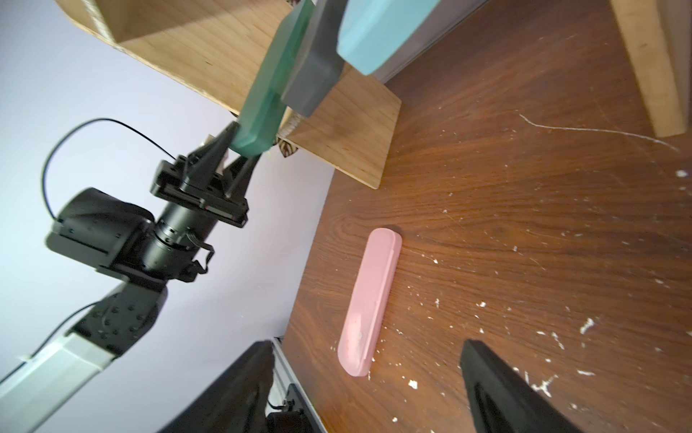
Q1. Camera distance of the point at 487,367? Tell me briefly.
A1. 8 cm.

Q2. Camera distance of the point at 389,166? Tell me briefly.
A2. 50 cm.

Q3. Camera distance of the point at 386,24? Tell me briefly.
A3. 10 cm.

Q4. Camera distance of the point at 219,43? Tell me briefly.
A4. 35 cm.

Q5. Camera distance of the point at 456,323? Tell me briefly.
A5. 28 cm.

